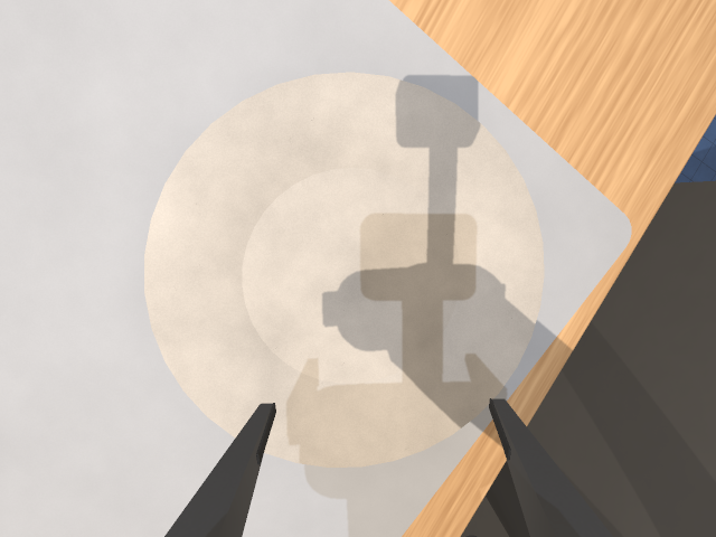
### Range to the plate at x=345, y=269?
Approx. 10.2 in.

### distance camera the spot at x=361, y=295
Approx. 10.3 in.

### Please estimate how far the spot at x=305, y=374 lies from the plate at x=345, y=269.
Approx. 2.7 in.

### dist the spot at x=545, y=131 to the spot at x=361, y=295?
Approx. 5.9 in.

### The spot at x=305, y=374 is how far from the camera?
Approx. 10.4 in.

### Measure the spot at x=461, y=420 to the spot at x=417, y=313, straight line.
Approx. 2.8 in.

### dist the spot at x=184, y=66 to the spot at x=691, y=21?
Approx. 11.8 in.

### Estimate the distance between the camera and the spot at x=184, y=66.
Approx. 9.3 in.

